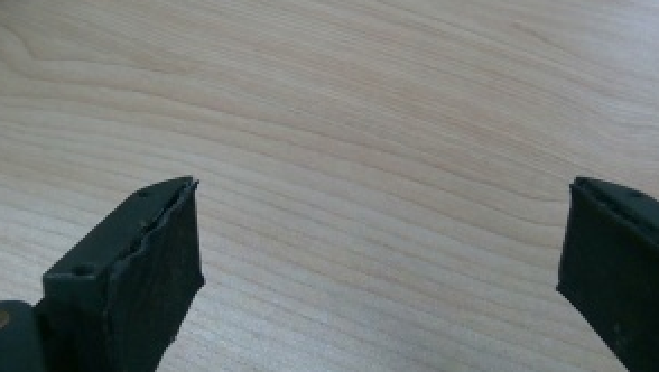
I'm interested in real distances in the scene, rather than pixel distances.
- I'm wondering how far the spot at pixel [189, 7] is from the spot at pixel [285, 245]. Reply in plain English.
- It's about 13.8 cm.
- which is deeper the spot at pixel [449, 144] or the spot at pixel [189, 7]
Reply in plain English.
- It would be the spot at pixel [189, 7].
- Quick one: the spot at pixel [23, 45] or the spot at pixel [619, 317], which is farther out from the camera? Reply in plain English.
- Farther: the spot at pixel [23, 45]
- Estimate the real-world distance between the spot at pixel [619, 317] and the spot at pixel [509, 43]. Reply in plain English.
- Somewhere around 16.8 cm.
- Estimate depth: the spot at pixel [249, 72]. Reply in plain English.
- It's 20.5 cm away.
